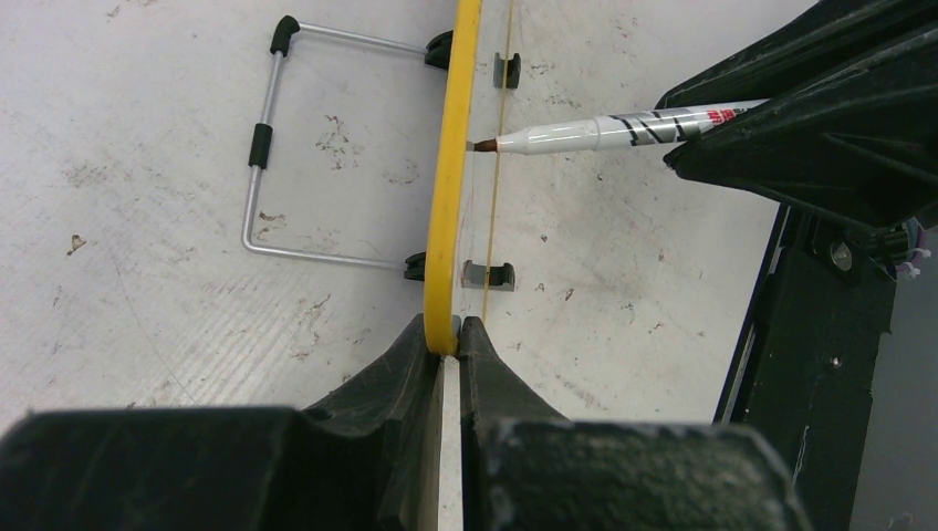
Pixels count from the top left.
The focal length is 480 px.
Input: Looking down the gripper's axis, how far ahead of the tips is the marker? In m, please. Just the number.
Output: 0.039
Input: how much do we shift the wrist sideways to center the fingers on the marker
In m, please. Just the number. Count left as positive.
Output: -0.063
